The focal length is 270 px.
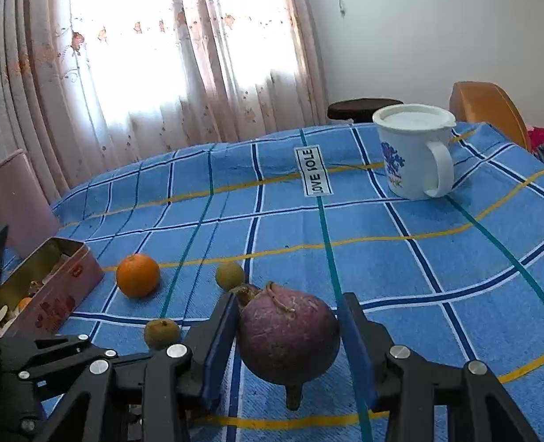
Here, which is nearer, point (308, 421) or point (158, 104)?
point (308, 421)

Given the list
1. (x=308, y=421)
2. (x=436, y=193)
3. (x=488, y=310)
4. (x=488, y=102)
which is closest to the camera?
(x=308, y=421)

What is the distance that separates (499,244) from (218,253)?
0.27 m

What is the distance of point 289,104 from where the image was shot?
6.575 ft

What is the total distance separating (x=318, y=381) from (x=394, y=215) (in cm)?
19.8

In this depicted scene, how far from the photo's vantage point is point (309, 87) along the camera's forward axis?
2115mm

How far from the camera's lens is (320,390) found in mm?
132

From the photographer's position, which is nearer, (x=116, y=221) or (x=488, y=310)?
(x=488, y=310)

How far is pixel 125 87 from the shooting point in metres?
1.06

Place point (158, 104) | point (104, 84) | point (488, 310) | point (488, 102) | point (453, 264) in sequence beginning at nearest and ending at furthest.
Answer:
point (488, 310)
point (453, 264)
point (488, 102)
point (104, 84)
point (158, 104)

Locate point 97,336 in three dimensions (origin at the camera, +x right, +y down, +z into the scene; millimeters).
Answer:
(-167, 106, 201)

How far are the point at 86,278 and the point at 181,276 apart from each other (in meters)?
0.13

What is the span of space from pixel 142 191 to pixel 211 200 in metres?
0.15

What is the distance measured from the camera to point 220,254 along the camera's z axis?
0.28 meters

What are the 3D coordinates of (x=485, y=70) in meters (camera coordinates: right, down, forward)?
(1.660, -1.215, 1.392)

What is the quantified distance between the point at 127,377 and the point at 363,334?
81 mm

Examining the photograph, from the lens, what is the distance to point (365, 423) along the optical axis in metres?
0.11

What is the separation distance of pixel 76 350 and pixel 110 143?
118.8 centimetres

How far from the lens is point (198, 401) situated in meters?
0.06

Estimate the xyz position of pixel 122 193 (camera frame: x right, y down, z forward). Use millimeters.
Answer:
(-286, -54, 459)

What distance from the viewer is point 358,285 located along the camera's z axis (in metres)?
0.20

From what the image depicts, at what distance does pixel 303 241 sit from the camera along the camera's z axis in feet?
0.86

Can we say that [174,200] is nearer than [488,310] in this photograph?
No
